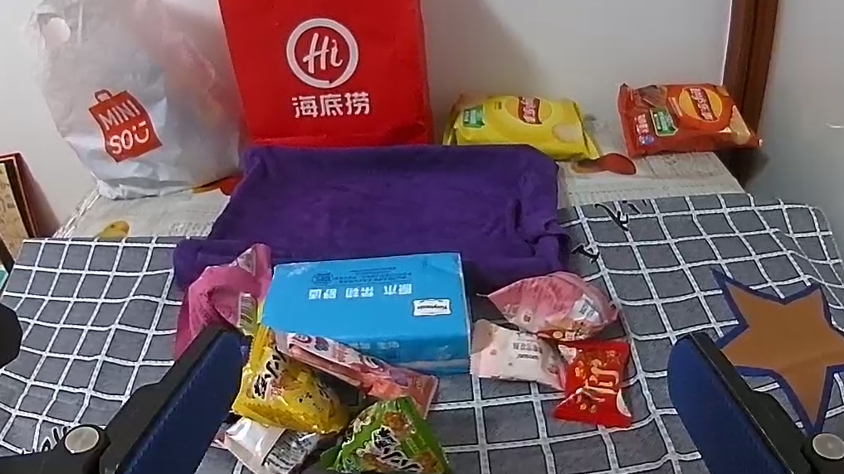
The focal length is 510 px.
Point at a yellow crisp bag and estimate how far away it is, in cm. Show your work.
Location: (552, 127)
Endpoints: (449, 120), (586, 131)
Size in the image = sqrt((586 - 449)**2 + (131 - 120)**2) = 137 px
True size ~ 17.3 cm
Distance from the camera = focal length * true size / size in the image = 510 * 17.3 / 137 = 64.4 cm
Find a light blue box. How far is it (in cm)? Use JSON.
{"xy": [400, 310], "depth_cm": 35.4}
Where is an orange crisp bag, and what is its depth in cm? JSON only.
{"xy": [658, 115], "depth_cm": 63.7}
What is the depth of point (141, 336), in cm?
39.9
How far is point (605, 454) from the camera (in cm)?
29.8
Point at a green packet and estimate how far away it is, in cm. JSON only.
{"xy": [391, 437], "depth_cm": 27.7}
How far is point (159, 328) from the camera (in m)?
0.41
